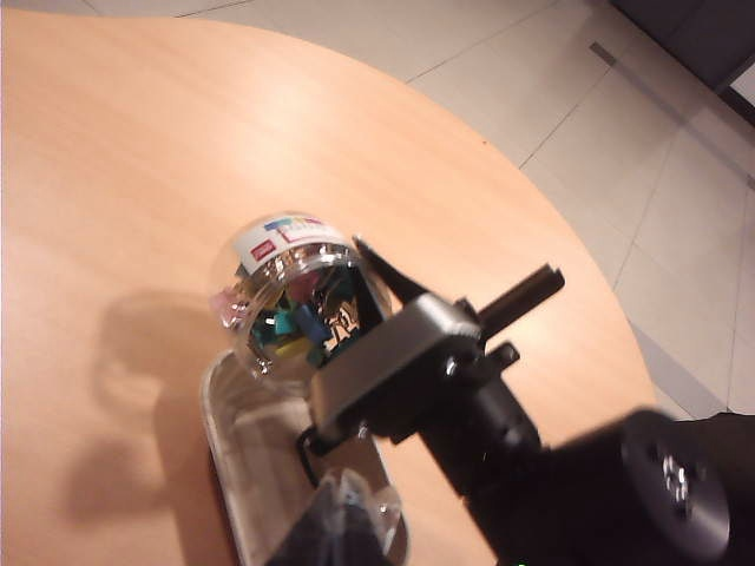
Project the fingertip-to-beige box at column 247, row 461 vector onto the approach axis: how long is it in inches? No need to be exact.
8

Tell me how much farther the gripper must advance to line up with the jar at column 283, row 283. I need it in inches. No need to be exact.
8

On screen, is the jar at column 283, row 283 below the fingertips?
no

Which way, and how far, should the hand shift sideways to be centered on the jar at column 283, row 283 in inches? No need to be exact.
left: 2

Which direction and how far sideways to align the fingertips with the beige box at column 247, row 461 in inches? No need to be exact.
left: 4

